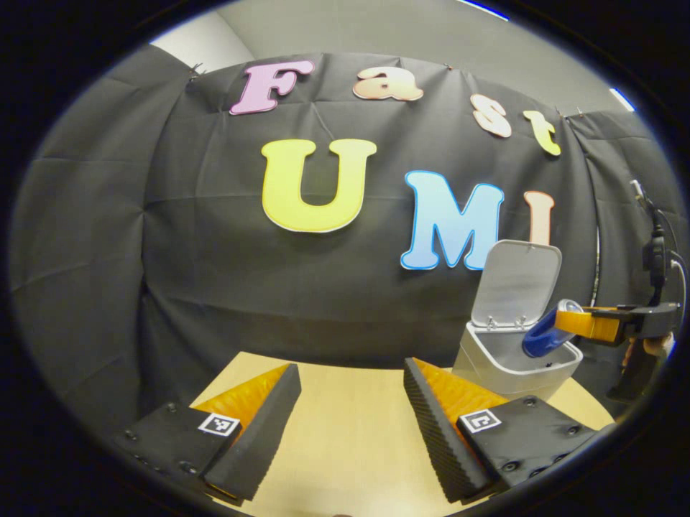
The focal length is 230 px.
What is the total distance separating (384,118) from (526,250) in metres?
0.58

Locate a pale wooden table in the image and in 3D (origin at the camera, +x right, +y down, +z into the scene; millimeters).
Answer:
[351,424], at (15, 467, 432)

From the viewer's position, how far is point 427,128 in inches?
23.12

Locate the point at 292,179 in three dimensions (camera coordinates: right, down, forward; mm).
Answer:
(-147, -253, 604)

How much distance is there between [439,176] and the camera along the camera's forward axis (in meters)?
0.61

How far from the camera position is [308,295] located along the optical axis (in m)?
0.64

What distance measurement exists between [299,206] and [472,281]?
56.9 centimetres

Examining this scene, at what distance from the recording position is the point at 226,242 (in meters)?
0.62

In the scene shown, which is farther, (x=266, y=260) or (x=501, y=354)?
(x=266, y=260)

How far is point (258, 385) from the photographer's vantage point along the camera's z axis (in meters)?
0.11

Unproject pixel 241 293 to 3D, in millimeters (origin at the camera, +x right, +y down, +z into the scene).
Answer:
(-312, 119, 639)

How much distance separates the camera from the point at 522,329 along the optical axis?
38.0 cm

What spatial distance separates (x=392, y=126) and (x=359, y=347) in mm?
776

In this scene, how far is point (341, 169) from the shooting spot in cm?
60.6

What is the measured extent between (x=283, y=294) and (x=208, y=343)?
382 mm

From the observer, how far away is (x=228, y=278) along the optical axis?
63.5 centimetres
